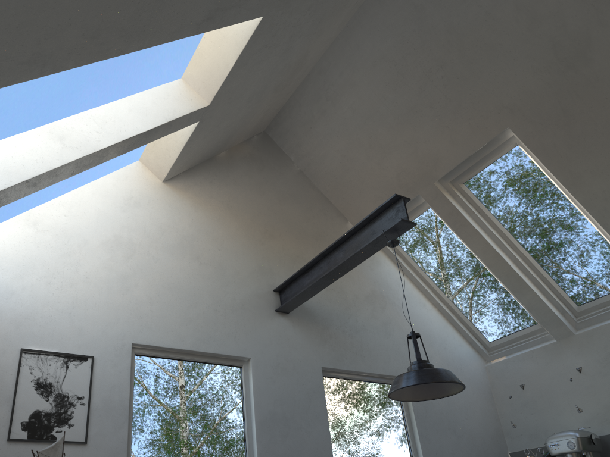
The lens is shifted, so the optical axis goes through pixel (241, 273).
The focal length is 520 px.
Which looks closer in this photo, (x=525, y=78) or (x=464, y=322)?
(x=525, y=78)

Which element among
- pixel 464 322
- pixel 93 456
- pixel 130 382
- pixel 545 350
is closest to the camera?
pixel 93 456

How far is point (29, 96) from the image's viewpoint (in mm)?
10692

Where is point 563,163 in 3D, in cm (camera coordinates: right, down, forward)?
(252, -85, 406)

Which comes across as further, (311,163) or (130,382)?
(311,163)

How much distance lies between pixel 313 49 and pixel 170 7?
228cm

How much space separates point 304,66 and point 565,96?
6.70ft

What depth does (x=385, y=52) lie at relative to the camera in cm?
437

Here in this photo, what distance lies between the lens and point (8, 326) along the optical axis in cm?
342

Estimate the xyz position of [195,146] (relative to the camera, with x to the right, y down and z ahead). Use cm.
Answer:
(-37, -106, 438)

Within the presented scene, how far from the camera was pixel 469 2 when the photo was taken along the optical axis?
384cm

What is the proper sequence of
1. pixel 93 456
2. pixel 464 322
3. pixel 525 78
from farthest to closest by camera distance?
1. pixel 464 322
2. pixel 525 78
3. pixel 93 456

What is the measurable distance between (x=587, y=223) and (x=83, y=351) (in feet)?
13.7

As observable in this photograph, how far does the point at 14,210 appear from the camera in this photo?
463 inches

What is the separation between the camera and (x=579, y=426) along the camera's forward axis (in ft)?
15.0

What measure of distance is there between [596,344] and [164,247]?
3.84 m

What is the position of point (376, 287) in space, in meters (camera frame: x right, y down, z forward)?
(1.37, 0.15, 5.27)

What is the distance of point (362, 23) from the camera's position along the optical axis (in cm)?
436

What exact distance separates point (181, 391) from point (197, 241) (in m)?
1.29

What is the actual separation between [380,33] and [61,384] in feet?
12.2

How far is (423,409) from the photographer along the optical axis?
4840mm

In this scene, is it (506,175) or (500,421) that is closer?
(506,175)

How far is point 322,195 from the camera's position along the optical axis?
5.51m
